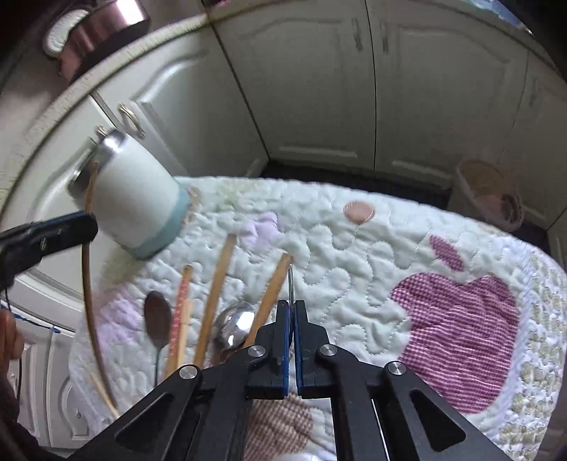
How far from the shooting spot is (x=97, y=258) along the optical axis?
0.356 metres

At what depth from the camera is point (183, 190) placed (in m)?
0.233

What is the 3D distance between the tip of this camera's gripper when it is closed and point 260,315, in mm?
30

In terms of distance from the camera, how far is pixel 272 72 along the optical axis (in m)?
0.523

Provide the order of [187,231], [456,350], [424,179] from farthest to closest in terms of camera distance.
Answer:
[424,179] → [187,231] → [456,350]

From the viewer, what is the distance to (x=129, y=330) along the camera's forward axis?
17.8 cm

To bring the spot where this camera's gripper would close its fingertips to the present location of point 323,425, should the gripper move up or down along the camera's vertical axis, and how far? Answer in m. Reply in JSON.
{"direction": "down", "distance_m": 0.078}

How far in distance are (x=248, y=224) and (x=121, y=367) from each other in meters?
0.208

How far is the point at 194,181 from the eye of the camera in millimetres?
255

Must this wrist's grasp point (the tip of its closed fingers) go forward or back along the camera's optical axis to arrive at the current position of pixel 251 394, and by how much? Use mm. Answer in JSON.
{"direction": "back", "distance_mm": 64}

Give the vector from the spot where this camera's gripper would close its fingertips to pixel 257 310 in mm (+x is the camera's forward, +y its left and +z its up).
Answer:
(28, 22, -7)

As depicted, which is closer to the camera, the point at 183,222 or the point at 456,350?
the point at 456,350

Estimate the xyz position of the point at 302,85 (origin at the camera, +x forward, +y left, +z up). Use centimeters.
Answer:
(54.2, -5.4, 52.3)

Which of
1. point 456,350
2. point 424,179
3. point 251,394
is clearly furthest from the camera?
point 424,179

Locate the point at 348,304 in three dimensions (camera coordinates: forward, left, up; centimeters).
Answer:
(14.4, -4.4, -3.6)

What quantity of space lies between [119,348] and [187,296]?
117 millimetres

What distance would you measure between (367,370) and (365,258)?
0.098m

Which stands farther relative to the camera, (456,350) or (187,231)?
(187,231)

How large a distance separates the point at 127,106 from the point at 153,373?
514mm

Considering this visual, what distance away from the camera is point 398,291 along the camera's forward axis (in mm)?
137

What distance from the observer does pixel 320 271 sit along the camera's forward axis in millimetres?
159

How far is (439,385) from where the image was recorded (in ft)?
0.324

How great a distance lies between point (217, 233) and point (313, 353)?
15.3 centimetres

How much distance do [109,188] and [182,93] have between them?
1.592ft

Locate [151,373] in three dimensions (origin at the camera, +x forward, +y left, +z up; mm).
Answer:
(151, 124, -112)

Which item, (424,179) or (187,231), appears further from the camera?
(424,179)

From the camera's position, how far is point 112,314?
0.193 m
